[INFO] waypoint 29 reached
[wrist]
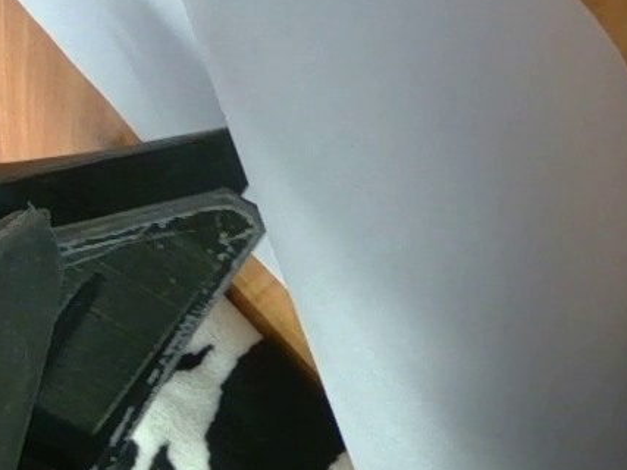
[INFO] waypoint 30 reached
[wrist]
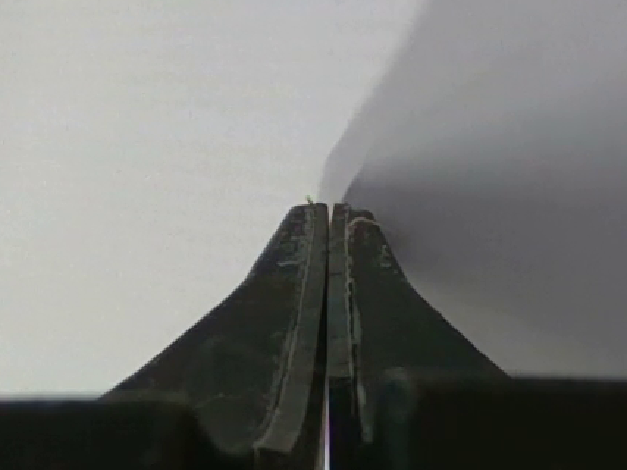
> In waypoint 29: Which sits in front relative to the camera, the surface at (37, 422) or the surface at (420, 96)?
the surface at (420, 96)
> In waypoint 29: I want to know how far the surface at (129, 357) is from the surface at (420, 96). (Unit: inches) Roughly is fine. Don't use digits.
five inches
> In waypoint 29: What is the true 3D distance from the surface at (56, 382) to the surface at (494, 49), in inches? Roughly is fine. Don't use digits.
five inches
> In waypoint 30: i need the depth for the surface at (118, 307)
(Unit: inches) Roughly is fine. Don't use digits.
eight inches
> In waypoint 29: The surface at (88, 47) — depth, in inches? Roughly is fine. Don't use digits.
twelve inches
